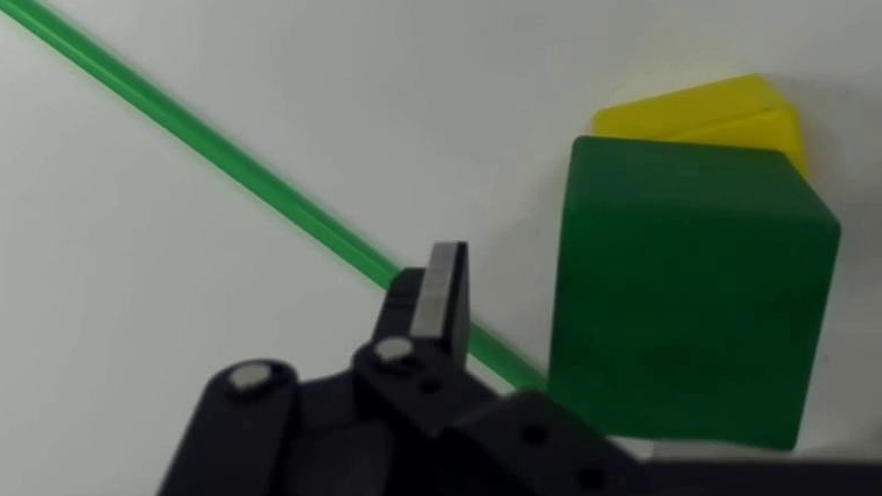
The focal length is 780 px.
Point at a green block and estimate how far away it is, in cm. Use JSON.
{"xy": [695, 318], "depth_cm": 15.0}
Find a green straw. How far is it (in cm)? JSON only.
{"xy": [249, 176], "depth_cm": 24.9}
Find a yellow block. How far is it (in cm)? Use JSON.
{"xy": [699, 108], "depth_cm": 20.6}
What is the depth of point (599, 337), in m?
0.16
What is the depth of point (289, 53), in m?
0.24
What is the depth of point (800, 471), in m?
0.09
